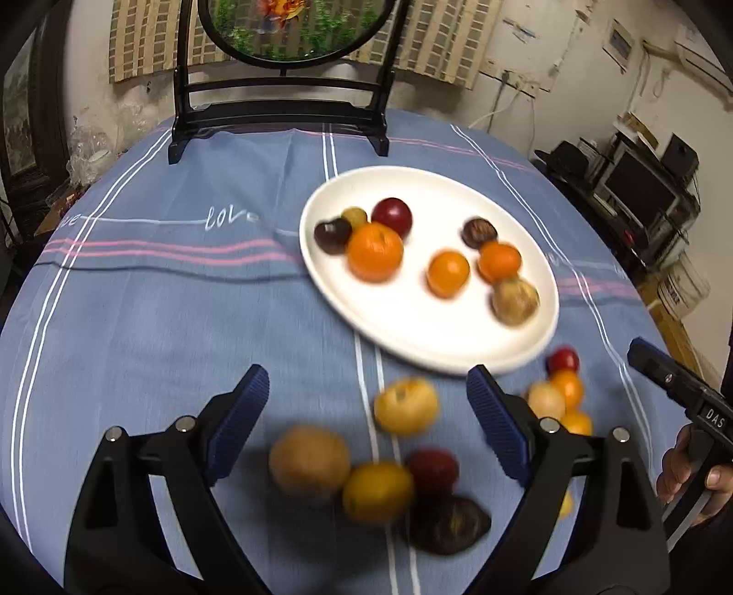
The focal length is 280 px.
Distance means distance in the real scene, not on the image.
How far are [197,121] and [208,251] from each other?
0.999 feet

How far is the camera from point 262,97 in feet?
2.747

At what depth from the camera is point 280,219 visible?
265 mm

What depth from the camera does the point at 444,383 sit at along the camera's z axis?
0.190 meters

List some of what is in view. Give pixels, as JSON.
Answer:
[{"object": "white plate", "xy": [412, 343]}]

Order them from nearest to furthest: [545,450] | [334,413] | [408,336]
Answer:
[545,450] < [334,413] < [408,336]

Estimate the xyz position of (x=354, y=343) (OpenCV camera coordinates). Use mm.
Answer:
(-8, 37, 194)

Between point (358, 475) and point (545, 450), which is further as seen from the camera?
point (358, 475)

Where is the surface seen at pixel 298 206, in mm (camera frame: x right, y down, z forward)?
(-72, -89, 284)

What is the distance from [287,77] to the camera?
1.106 feet

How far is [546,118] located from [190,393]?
5.268 ft

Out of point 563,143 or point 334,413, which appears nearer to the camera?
point 334,413

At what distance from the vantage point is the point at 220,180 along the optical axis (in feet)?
0.943

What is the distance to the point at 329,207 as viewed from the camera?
259mm

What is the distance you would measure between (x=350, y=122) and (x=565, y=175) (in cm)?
105.0

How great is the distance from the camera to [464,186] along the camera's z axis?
32.3 cm

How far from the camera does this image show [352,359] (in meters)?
0.189

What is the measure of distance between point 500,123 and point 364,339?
1307 millimetres
